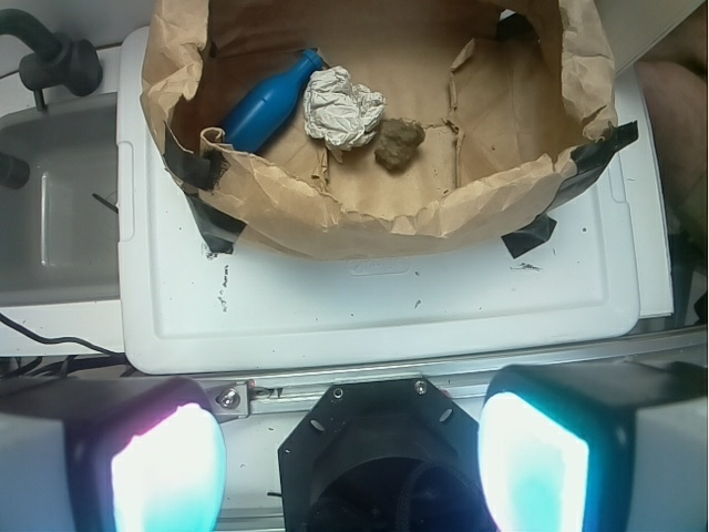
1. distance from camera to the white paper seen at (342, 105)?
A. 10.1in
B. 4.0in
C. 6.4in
A
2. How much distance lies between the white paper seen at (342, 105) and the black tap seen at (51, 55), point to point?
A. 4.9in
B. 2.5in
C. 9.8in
C
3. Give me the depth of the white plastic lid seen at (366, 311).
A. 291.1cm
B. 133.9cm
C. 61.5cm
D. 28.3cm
D
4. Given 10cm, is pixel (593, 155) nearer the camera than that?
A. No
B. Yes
A
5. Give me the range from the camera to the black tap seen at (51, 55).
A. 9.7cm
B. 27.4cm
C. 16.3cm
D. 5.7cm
B
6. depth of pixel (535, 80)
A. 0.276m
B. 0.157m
A
